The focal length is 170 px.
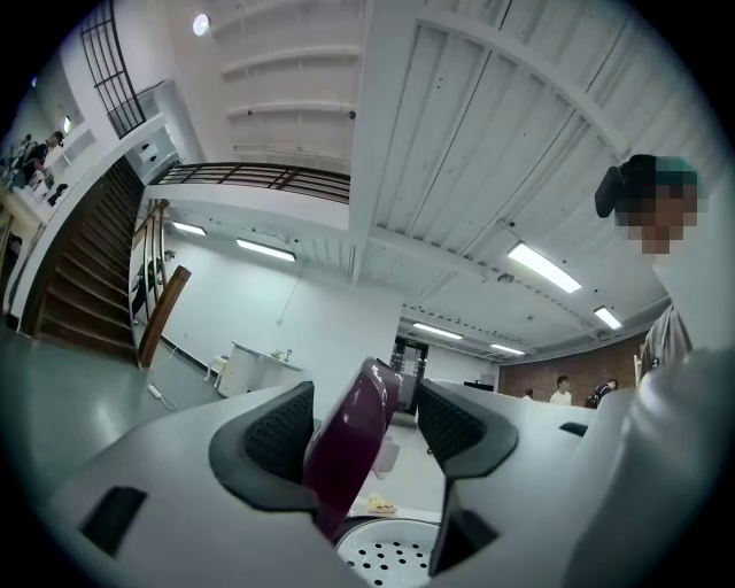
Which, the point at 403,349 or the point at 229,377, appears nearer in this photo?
the point at 229,377

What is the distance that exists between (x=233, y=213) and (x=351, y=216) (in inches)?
76.42

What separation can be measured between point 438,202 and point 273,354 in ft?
9.322

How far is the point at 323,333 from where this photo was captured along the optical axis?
9.011ft

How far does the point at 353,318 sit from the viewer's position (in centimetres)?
290.9

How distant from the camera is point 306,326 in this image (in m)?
2.746

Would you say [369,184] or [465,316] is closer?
[369,184]

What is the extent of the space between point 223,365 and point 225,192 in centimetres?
261.4

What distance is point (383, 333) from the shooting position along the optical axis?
2.898m

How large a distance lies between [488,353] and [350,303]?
526.7 cm

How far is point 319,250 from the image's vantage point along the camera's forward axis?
286.3cm

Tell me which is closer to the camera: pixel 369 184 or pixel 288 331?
pixel 369 184

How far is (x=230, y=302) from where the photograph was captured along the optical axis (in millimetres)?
2694

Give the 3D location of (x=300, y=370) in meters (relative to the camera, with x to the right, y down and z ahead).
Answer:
(-0.880, 0.983, 2.128)

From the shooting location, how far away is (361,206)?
1577mm

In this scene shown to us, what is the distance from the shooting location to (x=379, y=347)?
9.203 ft

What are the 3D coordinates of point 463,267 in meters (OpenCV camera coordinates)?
(1.235, -0.378, 2.039)
